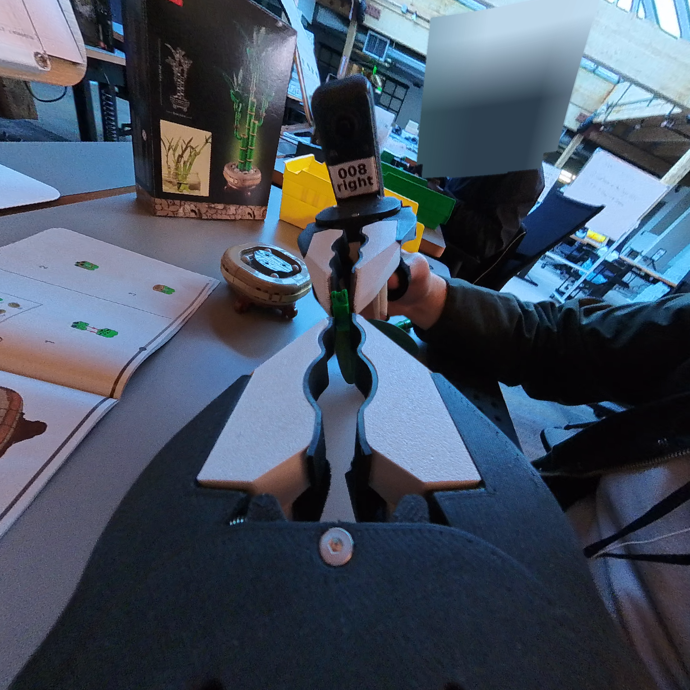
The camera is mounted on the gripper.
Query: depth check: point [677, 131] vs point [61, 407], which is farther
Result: Point [677, 131].
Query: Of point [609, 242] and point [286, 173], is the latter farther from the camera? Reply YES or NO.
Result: NO.
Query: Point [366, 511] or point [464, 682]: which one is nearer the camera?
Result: Point [464, 682].
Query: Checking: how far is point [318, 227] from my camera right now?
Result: Approximately 239 mm.
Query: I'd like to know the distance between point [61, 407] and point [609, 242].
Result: Approximately 5366 mm.
